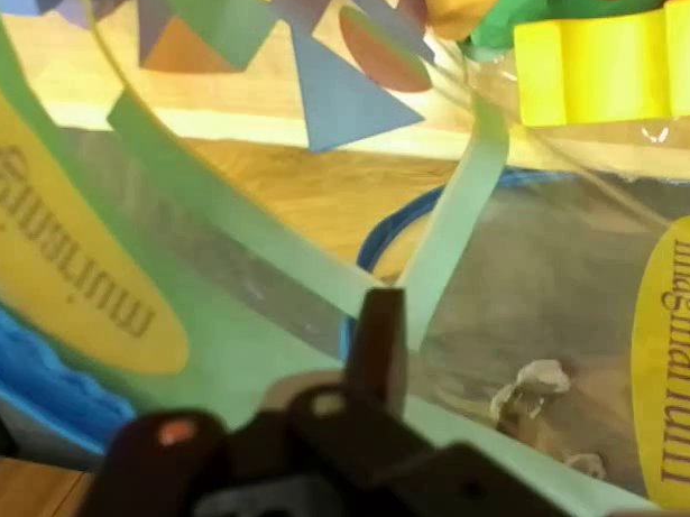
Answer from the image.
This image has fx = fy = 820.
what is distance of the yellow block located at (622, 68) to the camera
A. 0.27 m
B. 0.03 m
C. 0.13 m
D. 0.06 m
A
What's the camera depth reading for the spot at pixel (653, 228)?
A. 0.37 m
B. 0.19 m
A
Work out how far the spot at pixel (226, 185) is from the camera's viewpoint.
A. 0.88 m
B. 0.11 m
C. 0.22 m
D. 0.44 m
C
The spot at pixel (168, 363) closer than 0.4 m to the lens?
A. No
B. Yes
B
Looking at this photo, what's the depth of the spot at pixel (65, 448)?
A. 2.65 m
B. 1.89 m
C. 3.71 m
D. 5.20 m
A
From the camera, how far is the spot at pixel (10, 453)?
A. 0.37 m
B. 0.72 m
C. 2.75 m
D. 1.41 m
C
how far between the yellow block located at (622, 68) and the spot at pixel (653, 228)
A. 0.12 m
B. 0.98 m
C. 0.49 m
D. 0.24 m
A
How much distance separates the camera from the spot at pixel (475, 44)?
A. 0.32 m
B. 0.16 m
A
